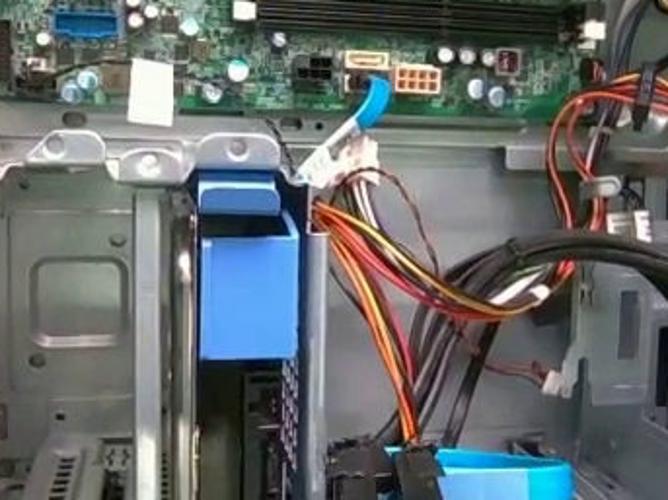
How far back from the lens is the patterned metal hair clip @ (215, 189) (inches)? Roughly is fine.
Patterned metal hair clip not found.

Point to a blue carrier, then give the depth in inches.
(246, 286), 7 inches

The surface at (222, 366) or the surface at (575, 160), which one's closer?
The surface at (222, 366).

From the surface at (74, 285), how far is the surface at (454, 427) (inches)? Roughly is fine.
7 inches.

